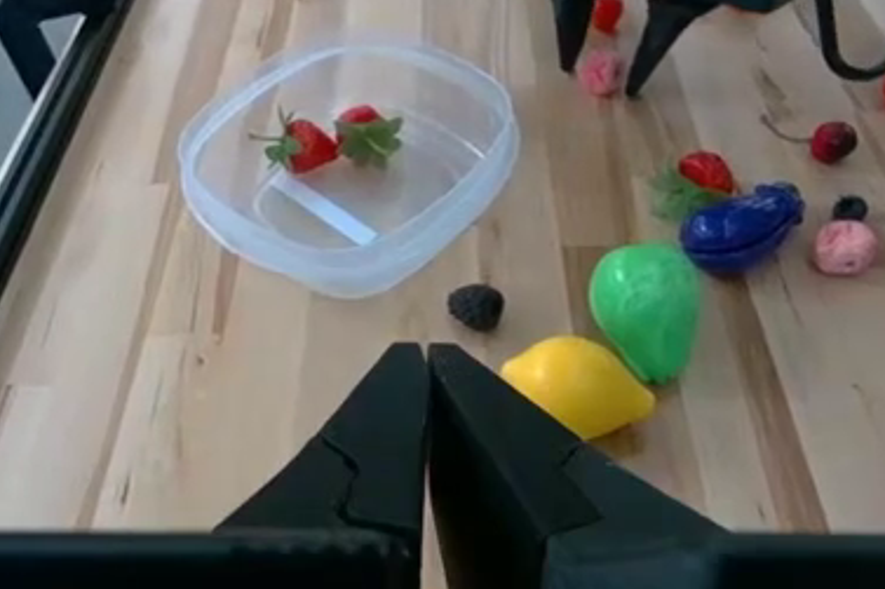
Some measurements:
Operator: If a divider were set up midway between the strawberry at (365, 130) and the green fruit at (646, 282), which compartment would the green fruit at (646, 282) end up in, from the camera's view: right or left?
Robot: right
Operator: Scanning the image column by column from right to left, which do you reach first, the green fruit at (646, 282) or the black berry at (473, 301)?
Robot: the green fruit
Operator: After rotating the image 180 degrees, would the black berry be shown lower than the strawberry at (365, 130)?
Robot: no
